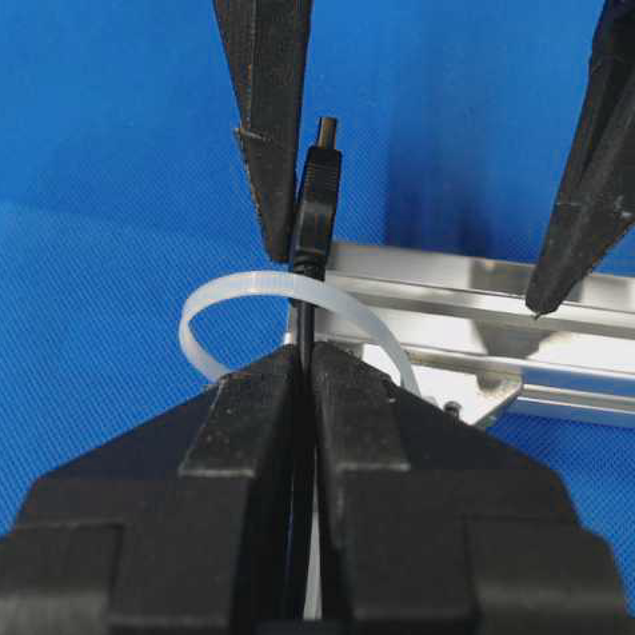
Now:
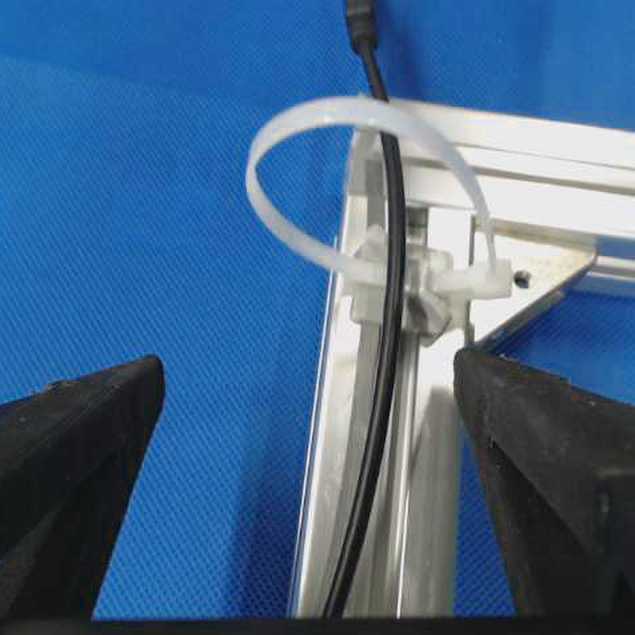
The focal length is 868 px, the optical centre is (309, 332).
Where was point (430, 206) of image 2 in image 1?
[365, 342]
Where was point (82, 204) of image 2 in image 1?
[38, 336]
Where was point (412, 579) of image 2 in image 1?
out of view
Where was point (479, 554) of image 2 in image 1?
out of view
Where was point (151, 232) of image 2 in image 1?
[104, 362]
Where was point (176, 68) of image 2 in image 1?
[131, 203]
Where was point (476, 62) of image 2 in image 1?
[414, 194]
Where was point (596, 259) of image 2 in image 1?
[523, 387]
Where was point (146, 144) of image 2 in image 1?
[101, 277]
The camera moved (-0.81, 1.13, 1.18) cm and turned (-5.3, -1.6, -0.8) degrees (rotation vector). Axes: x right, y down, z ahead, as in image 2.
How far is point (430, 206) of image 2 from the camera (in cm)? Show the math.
In image 1: (365, 342)
Lens distortion: small
Corrected for the turn = (365, 342) rotated by (5.3, 1.6, 0.8) degrees = (390, 262)
Shift in y = 262 - 206 = 56 px
Pixels from centre = 262 - 332 = -70 px
Depth = (focal length × move down - pixels from centre × move ahead) / shift = (868 × 1.13 - (-70) × 1.18) / 56 = (980.84 - (-82.6)) / 56 = 1063.44 / 56 = 19.0 cm
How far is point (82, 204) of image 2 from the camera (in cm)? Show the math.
In image 1: (38, 336)
Lens distortion: small
Corrected for the turn = (38, 336) rotated by (5.3, 1.6, 0.8) degrees = (64, 252)
Shift in y = 252 - 204 = 48 px
Pixels from centre = 252 - 332 = -80 px
Depth = (focal length × move down - pixels from centre × move ahead) / shift = (868 × 1.13 - (-80) × 1.18) / 48 = (980.84 - (-94.4)) / 48 = 1075.24 / 48 = 22.4 cm
